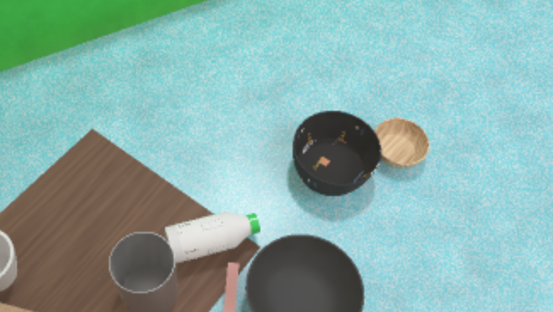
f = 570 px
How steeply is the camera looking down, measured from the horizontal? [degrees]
57°

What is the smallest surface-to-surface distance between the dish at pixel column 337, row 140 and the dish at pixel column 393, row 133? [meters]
0.009 m

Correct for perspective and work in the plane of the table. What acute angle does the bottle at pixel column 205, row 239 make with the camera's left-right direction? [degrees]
19°

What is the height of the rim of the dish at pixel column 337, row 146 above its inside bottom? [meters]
0.056 m

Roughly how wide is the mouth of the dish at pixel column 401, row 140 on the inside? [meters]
0.086 m

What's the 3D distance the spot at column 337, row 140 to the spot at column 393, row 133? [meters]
0.097 m

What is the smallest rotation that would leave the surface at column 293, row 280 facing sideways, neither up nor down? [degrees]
88°

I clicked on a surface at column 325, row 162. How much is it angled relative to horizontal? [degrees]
0°

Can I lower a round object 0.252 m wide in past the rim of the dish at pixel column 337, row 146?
No

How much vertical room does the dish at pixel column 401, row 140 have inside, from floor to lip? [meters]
0.027 m

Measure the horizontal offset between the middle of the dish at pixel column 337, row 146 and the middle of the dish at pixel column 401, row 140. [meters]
0.118 m

